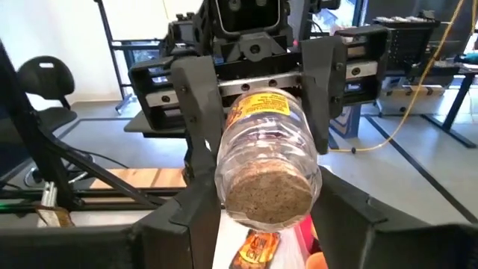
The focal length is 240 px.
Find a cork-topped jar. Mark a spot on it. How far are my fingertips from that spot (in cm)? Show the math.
Where the fingertips would meet: at (266, 176), depth ≈ 10.9 cm
Cork-topped jar: at (267, 172), depth ≈ 8.2 cm
Ahead = object depth - fingertip depth = 8.2 - 10.9 = -2.7 cm
Right of the fingertips ≈ -0.2 cm
Down from the fingertips ≈ -0.6 cm
Distance = sqrt(ahead^2 + right^2 + down^2) = sqrt((-2.7)^2 + (-0.2)^2 + (-0.6)^2) = 2.8 cm
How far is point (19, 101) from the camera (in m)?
0.496
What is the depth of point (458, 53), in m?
2.443
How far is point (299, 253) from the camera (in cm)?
54.9
